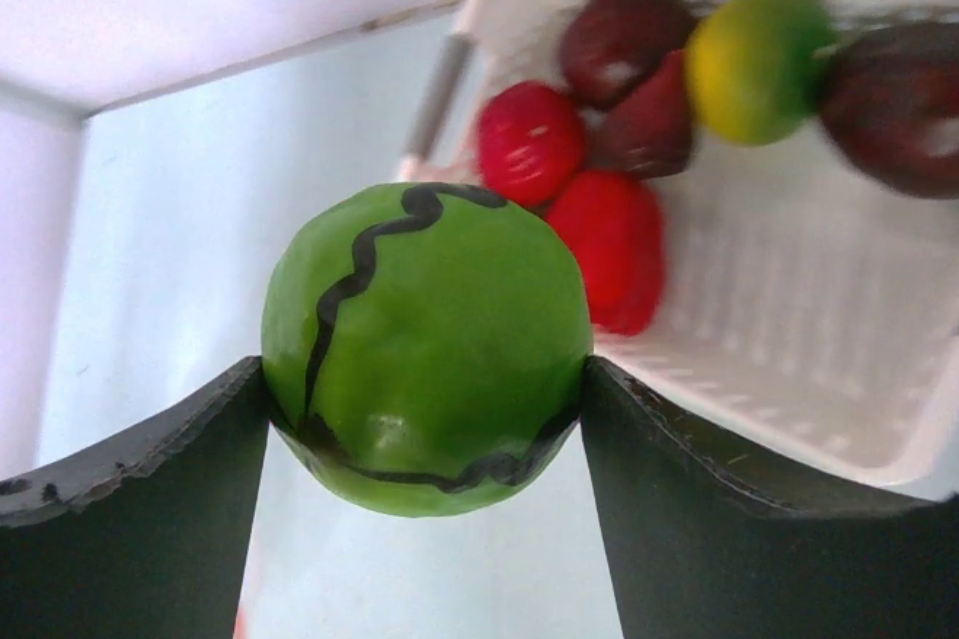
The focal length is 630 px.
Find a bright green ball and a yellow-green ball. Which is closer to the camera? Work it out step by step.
Bright green ball: at (425, 294), depth ≈ 11.9 cm
Yellow-green ball: at (758, 61), depth ≈ 29.5 cm
Compare the depths: 11.9 < 29.5
Closer to the camera: bright green ball
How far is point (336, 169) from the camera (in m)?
0.547
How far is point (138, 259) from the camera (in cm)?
71.6
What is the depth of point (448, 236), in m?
0.126
